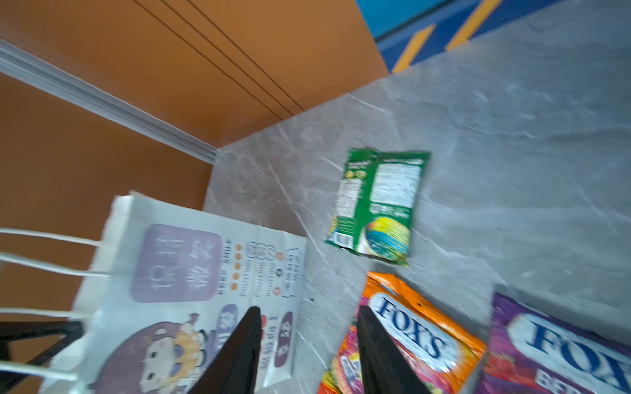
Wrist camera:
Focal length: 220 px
Query: Do you agree or disagree: the gripper isn't to the left of the green packet @ x=378, y=190 in the wrist camera image.
Result: disagree
Query: From the camera's view, to sweep the green packet @ x=378, y=190 away from the gripper, do you sweep to the right?
Result: yes
Query: From the wrist camera's view, which side of the orange packet @ x=441, y=352 faces away from the gripper: right or left?
Result: right
